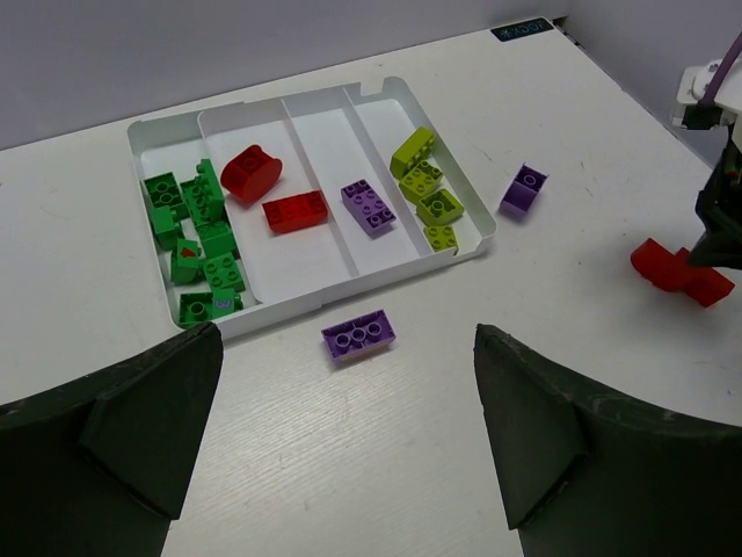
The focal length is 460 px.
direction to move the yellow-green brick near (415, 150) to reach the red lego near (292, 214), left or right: left
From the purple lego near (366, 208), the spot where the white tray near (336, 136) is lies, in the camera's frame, 4 cm left, 10 cm up and 7 cm forward.
